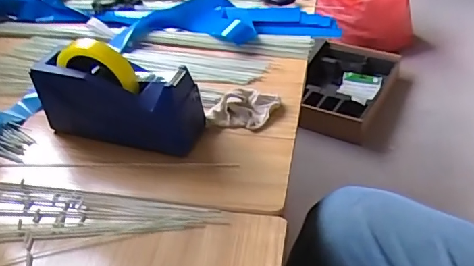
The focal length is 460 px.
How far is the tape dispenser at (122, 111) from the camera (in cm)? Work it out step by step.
Endpoints: (32, 81), (205, 116)
Physical span: about 21.8 cm
Span in the image = sqrt((205 - 32)^2 + (116 - 81)^2) = 177 px
Distance from the camera = focal length * physical span / span in the image = 460 * 21.8 / 177 = 56.7 cm
